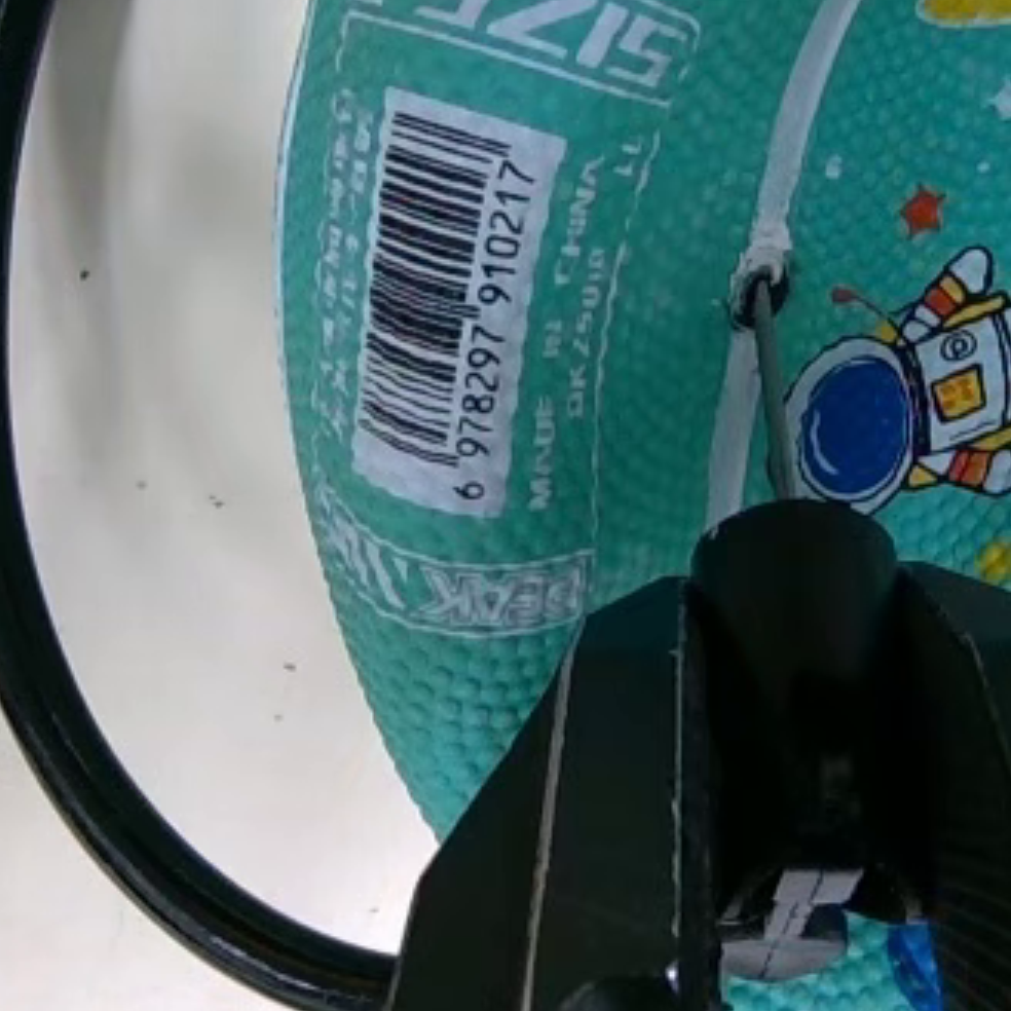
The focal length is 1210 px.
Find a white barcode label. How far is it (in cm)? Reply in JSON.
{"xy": [445, 266], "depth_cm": 10.1}
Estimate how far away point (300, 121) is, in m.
0.10
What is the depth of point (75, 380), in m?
0.17
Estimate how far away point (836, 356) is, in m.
0.12
